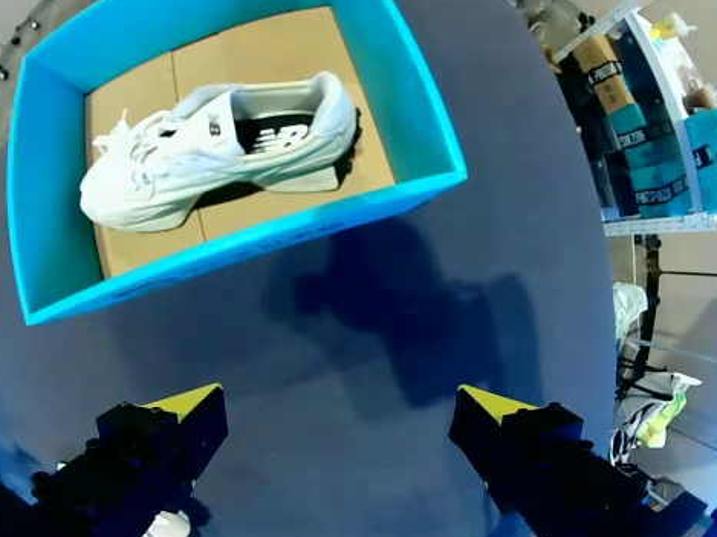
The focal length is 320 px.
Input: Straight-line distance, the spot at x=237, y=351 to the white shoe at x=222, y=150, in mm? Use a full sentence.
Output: Measured point to point, the spot at x=237, y=351 and the white shoe at x=222, y=150 are 211 millimetres apart.
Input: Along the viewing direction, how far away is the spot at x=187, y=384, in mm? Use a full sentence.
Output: Measured from the camera, the spot at x=187, y=384 is 313 millimetres away.
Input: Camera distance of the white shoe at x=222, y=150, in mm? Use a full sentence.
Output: Looking through the camera, the white shoe at x=222, y=150 is about 206 millimetres away.
